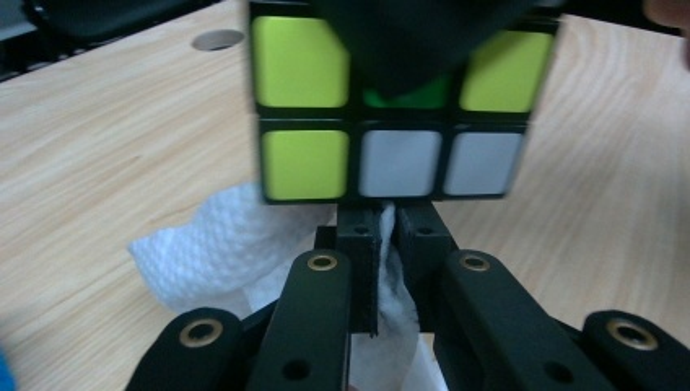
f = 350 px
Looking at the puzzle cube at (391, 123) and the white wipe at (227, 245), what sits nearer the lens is the puzzle cube.
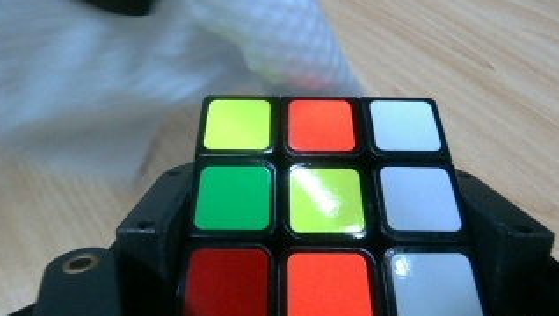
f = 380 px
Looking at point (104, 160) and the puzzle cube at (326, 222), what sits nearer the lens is the puzzle cube at (326, 222).
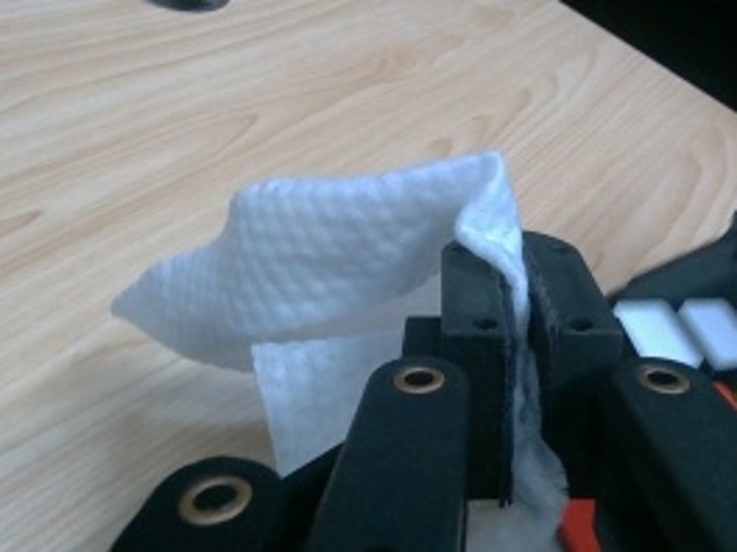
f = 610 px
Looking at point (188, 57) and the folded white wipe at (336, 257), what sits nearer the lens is the folded white wipe at (336, 257).
